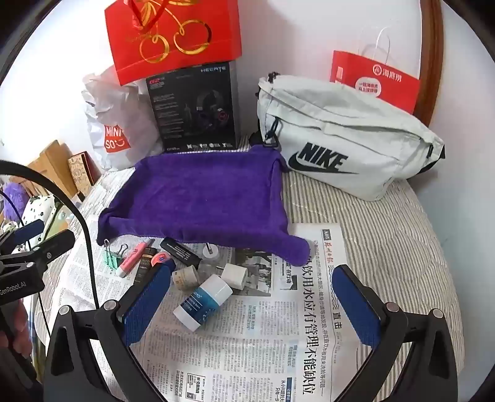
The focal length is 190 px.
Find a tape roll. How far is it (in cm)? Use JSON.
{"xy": [186, 278], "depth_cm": 22.9}
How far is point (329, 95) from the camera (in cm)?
29.5
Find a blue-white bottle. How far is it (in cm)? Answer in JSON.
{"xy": [203, 303], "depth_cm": 19.9}
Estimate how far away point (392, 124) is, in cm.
23.8
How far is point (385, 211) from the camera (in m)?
0.323
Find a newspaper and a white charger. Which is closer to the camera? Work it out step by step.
Newspaper: at (278, 340), depth ≈ 18.5 cm
White charger: at (235, 276), depth ≈ 23.1 cm
Depths: 18.5 < 23.1
Closer: newspaper
